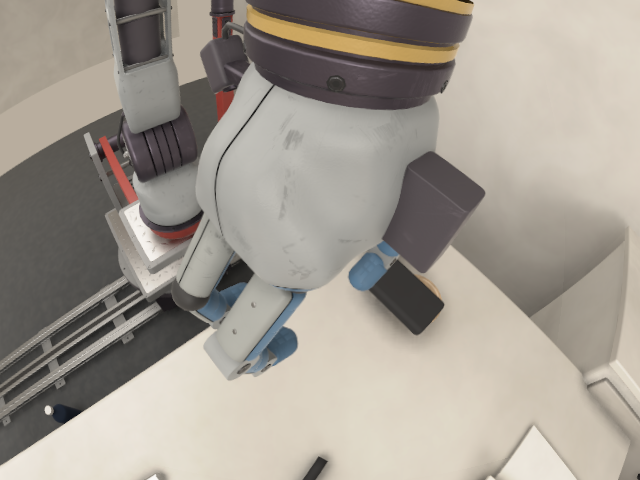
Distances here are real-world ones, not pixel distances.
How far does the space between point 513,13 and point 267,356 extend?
3.884ft

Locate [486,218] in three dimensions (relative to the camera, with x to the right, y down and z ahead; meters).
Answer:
(0.730, -0.094, 1.232)

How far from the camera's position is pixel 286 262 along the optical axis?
0.280 ft

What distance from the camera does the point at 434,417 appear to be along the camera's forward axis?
0.431 metres

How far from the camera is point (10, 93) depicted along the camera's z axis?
2.029 meters

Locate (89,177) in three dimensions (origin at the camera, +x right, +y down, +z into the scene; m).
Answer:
(-1.505, -0.408, 1.620)

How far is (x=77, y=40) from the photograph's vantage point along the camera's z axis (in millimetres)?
2316

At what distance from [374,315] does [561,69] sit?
3.216ft

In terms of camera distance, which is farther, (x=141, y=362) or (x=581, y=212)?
(x=141, y=362)

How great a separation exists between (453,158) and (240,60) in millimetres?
1276

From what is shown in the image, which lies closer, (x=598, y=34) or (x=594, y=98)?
(x=598, y=34)

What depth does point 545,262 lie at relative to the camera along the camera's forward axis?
3.545ft

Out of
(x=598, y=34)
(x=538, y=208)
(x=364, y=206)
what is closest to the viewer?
(x=364, y=206)

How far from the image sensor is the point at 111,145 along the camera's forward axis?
2.925 feet

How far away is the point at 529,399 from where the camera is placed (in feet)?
1.483

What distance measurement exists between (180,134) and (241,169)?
19.38 inches

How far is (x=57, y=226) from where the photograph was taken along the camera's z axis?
54.01 inches

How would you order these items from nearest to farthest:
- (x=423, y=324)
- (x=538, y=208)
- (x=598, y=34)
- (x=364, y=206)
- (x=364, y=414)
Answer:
(x=364, y=206), (x=364, y=414), (x=423, y=324), (x=598, y=34), (x=538, y=208)

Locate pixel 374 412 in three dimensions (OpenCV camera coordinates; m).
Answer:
(0.085, 0.269, 0.431)

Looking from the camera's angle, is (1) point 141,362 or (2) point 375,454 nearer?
(2) point 375,454

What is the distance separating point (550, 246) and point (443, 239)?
4.314ft

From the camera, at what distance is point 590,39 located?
1.806 feet

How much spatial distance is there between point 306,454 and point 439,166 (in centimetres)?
45.2
